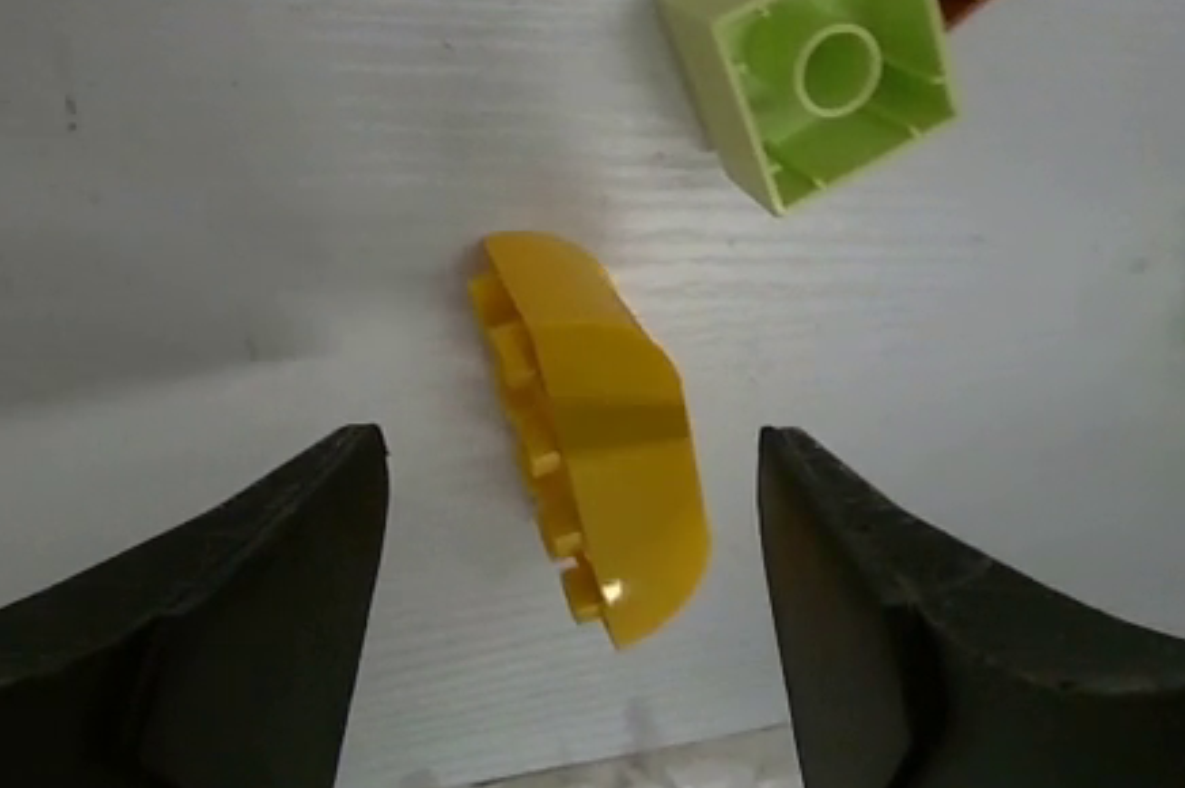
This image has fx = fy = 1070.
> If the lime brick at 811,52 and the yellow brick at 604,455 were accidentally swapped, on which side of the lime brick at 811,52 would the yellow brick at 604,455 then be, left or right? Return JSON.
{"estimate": "right"}
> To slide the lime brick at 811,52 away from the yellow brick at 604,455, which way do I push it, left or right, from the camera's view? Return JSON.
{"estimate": "right"}
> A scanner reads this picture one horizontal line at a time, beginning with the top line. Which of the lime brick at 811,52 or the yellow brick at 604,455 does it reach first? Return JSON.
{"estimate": "the lime brick"}
